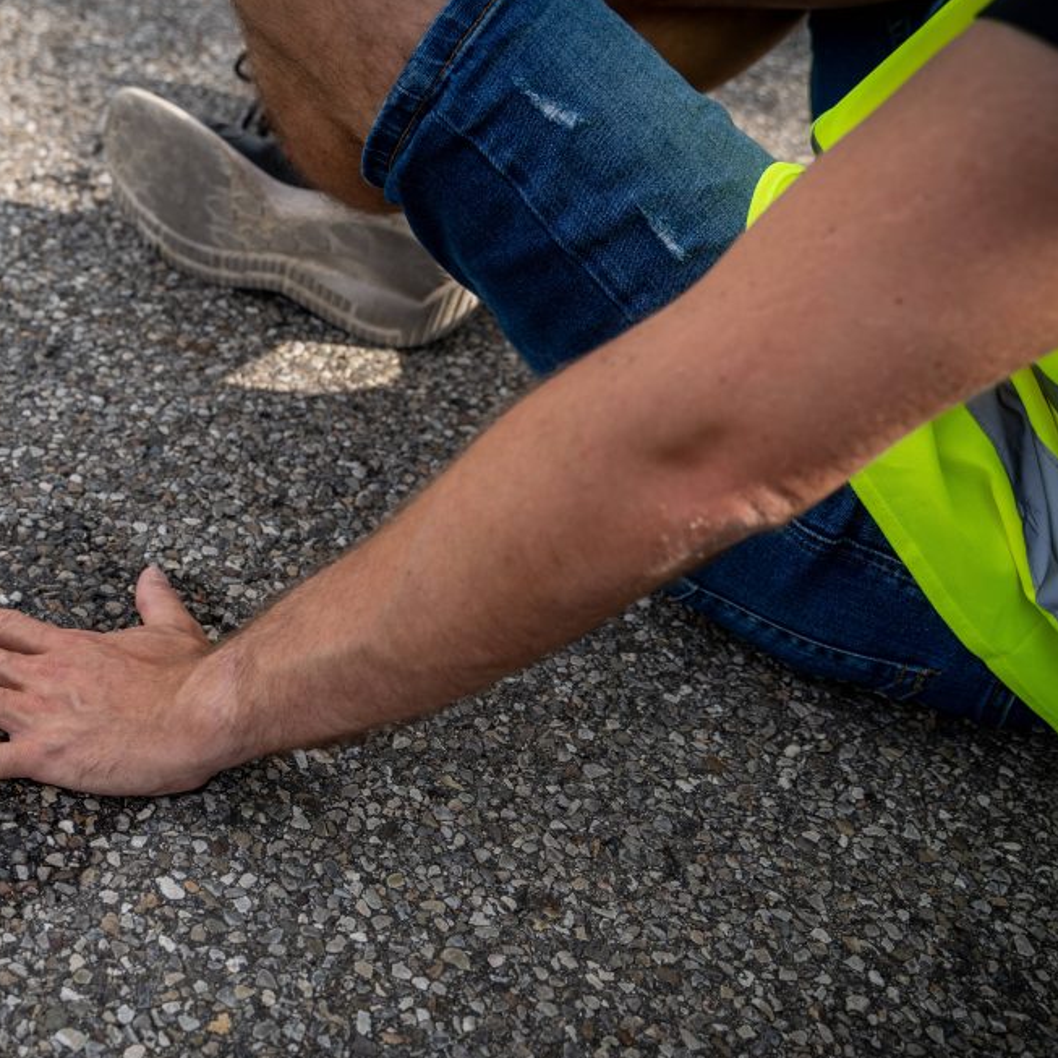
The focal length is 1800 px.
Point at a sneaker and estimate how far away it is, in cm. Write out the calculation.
Location: (271, 226)
Opposite edges: (104, 136), (454, 326)
Size in the image = sqrt((454 - 104)^2 + (326 - 136)^2) = 398 px
Physical size: about 25.8 cm
Distance from the camera = focal length * physical size / size in the image = 1800 * 25.8 / 398 = 116.7 cm
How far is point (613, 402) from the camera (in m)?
0.64
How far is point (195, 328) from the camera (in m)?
1.17
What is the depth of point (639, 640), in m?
0.99
